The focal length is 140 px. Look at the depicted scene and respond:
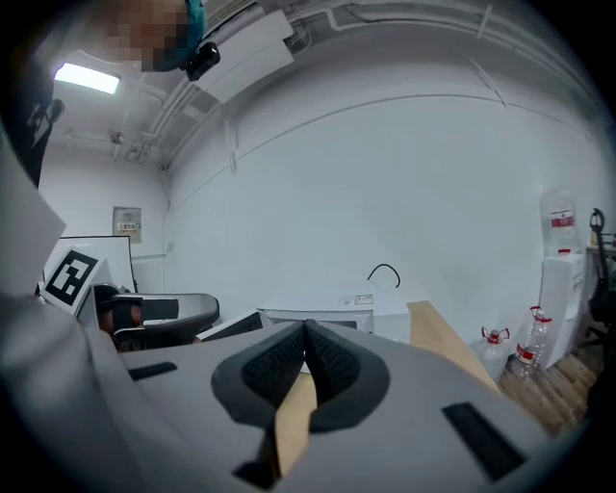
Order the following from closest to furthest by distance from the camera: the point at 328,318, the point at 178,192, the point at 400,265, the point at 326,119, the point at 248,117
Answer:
the point at 328,318 < the point at 400,265 < the point at 326,119 < the point at 248,117 < the point at 178,192

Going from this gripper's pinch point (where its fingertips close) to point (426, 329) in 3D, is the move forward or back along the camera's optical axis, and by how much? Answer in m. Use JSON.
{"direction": "forward", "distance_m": 0.325}

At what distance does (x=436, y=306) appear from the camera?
0.638 meters

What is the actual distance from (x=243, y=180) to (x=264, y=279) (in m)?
0.839

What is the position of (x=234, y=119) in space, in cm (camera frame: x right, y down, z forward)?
(-79.6, -138.1, 116.9)

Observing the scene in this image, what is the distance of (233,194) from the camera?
1.151 m

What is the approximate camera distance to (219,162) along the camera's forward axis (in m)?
1.221

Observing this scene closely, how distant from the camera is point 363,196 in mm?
775

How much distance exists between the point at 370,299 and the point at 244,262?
40.34 inches

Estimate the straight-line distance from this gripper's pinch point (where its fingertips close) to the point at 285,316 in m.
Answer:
0.310

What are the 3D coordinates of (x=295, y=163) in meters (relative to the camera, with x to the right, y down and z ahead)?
(-0.091, -0.587, 0.925)

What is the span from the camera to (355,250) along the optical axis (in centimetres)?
80.4

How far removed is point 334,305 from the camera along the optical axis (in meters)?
0.349

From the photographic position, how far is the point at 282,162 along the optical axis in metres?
0.961

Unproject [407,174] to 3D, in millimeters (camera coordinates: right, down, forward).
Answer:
(559, -410, 674)

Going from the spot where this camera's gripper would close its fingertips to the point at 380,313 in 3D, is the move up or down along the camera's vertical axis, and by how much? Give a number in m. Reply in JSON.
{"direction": "down", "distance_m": 0.081}

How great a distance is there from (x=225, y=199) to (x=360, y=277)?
4.194ft

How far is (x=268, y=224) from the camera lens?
1.018 metres

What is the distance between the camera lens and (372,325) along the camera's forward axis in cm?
26.4

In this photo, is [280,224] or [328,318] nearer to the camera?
[328,318]

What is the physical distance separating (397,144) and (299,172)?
2.112 ft

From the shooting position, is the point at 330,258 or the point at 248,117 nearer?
the point at 330,258

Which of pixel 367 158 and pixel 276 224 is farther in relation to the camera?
pixel 276 224

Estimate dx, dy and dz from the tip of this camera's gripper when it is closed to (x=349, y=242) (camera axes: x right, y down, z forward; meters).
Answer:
(0.247, -0.084, 0.708)

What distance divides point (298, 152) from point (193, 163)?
154.1 cm

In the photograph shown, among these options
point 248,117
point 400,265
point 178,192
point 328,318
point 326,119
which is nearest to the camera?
point 328,318

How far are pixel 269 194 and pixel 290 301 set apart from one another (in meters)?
0.826
